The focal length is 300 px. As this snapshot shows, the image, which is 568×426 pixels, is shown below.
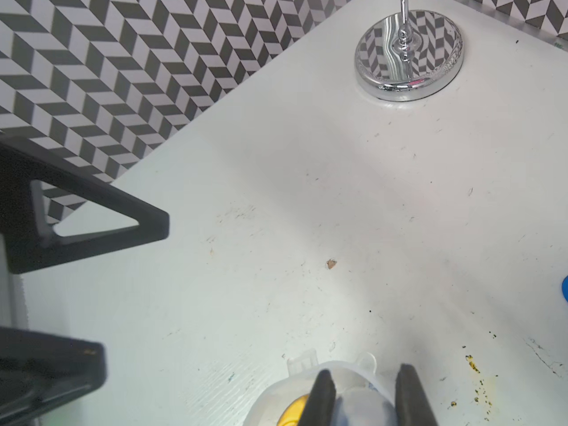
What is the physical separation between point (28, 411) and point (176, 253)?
299 mm

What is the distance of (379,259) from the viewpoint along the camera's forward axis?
291 millimetres

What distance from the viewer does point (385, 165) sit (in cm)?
33.7

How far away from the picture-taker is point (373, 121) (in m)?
0.37

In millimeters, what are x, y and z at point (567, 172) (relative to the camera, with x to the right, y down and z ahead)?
(289, -40, 250)

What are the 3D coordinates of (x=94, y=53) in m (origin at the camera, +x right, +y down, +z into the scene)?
(-0.233, -0.190, 0.447)

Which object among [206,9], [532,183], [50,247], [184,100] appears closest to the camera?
[50,247]

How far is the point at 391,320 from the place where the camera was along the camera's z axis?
26.1 cm

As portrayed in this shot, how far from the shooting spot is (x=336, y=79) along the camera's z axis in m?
0.43

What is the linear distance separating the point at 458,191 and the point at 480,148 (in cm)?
6.1

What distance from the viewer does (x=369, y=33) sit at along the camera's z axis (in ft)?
1.41

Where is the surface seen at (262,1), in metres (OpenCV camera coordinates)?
(-0.027, -0.307, 0.483)

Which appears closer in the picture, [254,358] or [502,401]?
[502,401]

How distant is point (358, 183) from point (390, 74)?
157 millimetres

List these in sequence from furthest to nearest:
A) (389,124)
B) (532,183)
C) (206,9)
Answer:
1. (206,9)
2. (389,124)
3. (532,183)

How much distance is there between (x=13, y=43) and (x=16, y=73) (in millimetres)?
32

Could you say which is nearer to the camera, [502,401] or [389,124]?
[502,401]

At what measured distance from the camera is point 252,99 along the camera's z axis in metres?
0.48

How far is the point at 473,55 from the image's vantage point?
0.36 m

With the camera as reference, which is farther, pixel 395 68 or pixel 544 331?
pixel 395 68

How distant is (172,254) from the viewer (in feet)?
1.32

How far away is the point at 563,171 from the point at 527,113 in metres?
0.08

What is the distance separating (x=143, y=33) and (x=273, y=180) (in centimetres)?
25.9
